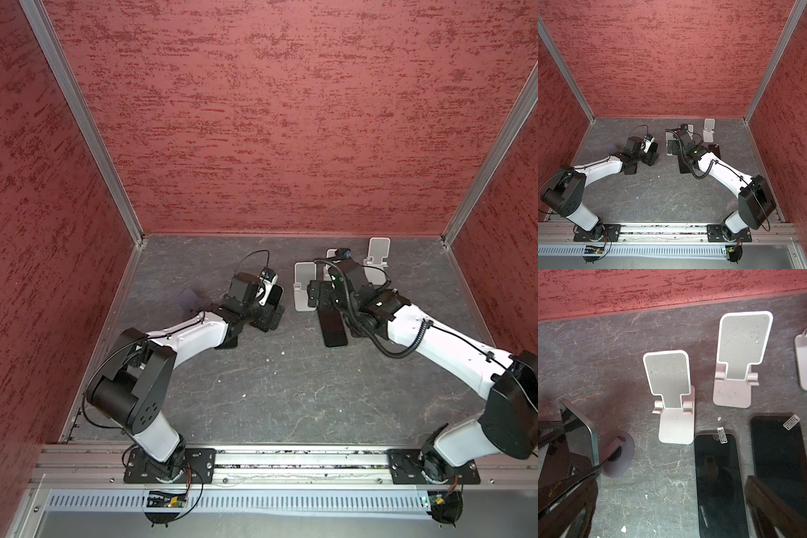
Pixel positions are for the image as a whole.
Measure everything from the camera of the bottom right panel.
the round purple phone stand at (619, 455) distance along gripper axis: 15.9 cm
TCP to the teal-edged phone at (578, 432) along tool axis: 9.8 cm
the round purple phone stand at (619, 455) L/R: left
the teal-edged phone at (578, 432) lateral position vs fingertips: left 11.6 cm
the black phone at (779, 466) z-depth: 22.9 cm
